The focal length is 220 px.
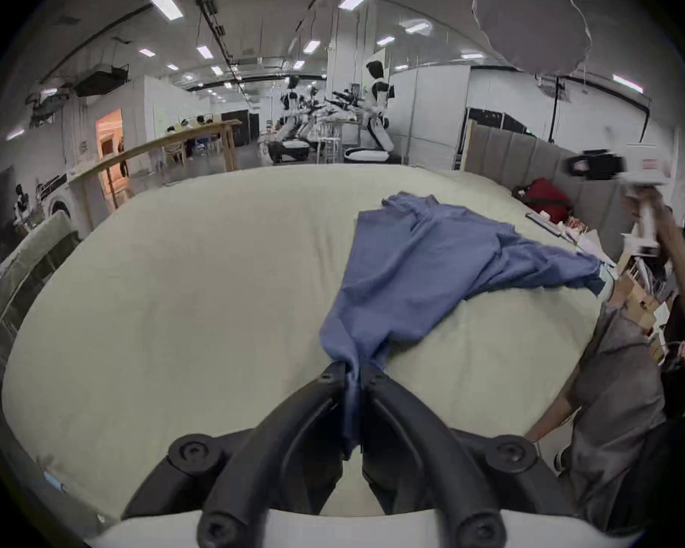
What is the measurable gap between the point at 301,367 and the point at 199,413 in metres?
0.103

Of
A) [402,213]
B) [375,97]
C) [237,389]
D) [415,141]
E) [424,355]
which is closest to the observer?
[237,389]

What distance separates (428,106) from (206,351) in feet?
11.982

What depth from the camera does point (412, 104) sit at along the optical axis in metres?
2.646

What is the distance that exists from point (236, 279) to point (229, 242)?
0.115 meters

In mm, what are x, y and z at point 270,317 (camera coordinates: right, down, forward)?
(-78, 47, 224)

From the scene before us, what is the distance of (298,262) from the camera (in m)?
0.306

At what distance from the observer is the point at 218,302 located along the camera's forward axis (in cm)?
23.6

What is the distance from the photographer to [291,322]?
0.724 feet

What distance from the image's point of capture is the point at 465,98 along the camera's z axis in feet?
5.983

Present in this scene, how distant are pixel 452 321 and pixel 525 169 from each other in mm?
1161

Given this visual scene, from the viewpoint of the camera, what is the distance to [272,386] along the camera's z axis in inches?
6.44

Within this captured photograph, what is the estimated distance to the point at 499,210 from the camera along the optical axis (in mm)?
600

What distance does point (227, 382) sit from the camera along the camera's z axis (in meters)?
0.161

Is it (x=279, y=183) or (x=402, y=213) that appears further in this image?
(x=279, y=183)

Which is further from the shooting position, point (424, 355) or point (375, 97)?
point (375, 97)

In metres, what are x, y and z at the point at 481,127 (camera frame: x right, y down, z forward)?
(0.860, -0.915, 0.960)

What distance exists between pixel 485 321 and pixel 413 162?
3594mm

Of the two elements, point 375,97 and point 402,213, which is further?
point 375,97

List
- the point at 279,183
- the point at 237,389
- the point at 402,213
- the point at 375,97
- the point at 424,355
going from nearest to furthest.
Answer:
1. the point at 237,389
2. the point at 424,355
3. the point at 402,213
4. the point at 279,183
5. the point at 375,97

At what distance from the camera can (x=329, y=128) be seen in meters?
3.698

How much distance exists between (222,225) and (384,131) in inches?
102.23

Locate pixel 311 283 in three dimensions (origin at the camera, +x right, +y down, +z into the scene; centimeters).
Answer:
(-3.8, 1.2, 27.1)
